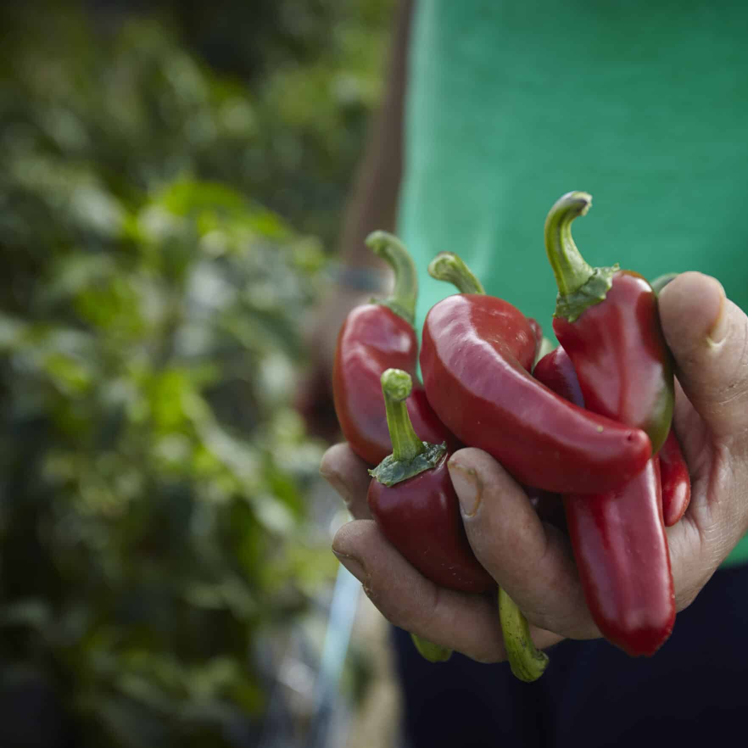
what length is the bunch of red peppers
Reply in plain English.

The longest side of the bunch of red peppers is approximately 15 centimetres.

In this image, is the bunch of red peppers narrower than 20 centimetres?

yes

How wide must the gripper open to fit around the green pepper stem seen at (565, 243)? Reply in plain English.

Edge to edge, the green pepper stem seen at (565, 243) spans 1 centimetre.

